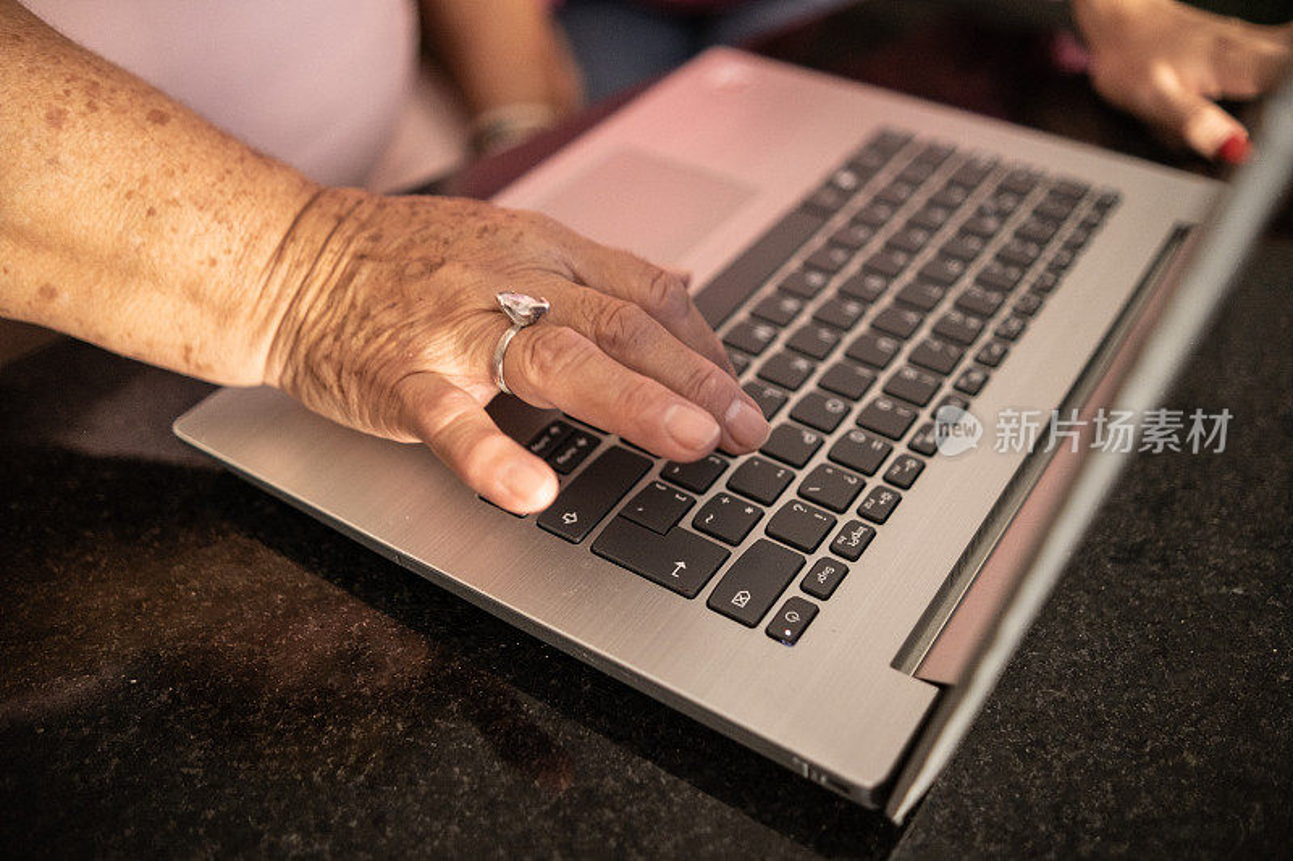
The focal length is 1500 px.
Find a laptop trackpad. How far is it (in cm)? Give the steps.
Location: (647, 204)
Edges: (542, 202), (749, 199)
Span in the image = sqrt((749 - 542)^2 + (202 - 199)^2) = 207 px
True span ≈ 7.5 cm
Depth = focal length * true span / span in the image = 1500 * 7.5 / 207 = 54.3 cm
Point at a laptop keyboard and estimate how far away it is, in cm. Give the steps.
Location: (836, 377)
Edges: (647, 575), (1030, 168)
Span in the image = sqrt((1030 - 647)^2 + (575 - 168)^2) = 559 px
True span ≈ 17.3 cm
Depth = focal length * true span / span in the image = 1500 * 17.3 / 559 = 46.4 cm
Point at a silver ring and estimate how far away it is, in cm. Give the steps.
Location: (519, 320)
Edges: (498, 390), (526, 296)
Span in the image = sqrt((526 - 498)^2 + (390 - 296)^2) = 98 px
True span ≈ 2.8 cm
Depth = focal length * true span / span in the image = 1500 * 2.8 / 98 = 42.9 cm
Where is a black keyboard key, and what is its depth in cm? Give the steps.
Location: (661, 554)
Edges: (597, 538), (716, 571)
Span in the image = sqrt((716 - 597)^2 + (571 - 538)^2) = 123 px
True span ≈ 3.3 cm
Depth = focal length * true span / span in the image = 1500 * 3.3 / 123 = 40.2 cm
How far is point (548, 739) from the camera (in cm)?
39.7
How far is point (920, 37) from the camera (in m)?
0.690
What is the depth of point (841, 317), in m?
0.482
